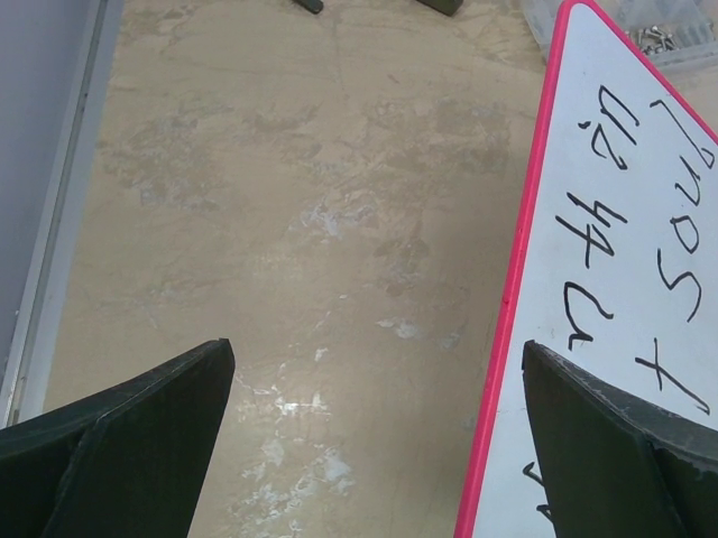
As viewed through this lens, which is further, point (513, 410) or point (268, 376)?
point (268, 376)

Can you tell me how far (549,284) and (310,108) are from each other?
1.052ft

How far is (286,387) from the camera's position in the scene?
39.0 centimetres

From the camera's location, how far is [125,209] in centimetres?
44.6

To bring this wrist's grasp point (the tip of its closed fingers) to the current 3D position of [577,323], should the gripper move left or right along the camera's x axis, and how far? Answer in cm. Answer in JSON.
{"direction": "right", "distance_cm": 11.0}

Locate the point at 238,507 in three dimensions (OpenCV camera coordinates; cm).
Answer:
(-8.9, 17.7, 36.4)

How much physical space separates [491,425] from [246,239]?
0.290m

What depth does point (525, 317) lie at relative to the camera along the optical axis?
226 mm

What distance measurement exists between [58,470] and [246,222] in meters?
0.371

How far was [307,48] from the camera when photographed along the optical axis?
19.56 inches

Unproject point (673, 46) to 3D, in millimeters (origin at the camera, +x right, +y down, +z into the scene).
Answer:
(327, -232, 472)

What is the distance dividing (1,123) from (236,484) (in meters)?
0.376

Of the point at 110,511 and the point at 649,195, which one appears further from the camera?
the point at 649,195

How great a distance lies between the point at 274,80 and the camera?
1.594 feet

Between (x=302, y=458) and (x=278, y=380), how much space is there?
0.207 ft

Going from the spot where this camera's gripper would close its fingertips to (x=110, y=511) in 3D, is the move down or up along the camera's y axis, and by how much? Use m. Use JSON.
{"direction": "down", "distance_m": 0.018}

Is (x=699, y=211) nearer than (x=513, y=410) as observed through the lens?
No

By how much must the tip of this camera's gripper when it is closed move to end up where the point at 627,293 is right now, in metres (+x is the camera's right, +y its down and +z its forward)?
(0.155, -0.011, 0.124)

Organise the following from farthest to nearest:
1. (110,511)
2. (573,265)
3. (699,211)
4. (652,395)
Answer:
(699,211) > (652,395) > (573,265) > (110,511)

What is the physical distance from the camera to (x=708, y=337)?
1.034 feet

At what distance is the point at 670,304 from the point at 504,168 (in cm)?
20.1

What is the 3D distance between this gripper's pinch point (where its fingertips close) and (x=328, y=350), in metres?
0.254

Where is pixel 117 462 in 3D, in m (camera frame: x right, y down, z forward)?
(-0.044, 0.036, 0.092)

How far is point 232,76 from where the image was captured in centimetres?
48.9

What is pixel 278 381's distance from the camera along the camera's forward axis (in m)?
0.392

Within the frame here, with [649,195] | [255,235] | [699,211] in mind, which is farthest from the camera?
[255,235]

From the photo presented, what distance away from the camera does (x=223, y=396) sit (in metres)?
0.145
